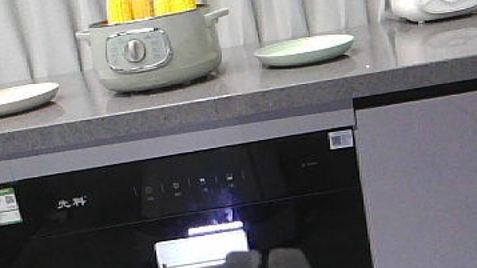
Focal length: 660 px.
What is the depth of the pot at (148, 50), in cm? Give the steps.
Real size ≈ 23.3 cm
Opposite edges: (94, 60), (217, 39)
Size in pixels = √((217 - 94)² + (60 - 39)²) = 125 px
Distance from the camera = focal length · real size / size in pixels = 660 · 23.3 / 125 = 123.0 cm
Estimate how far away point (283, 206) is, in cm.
116.1
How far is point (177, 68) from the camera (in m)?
1.204
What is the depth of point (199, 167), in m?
1.141
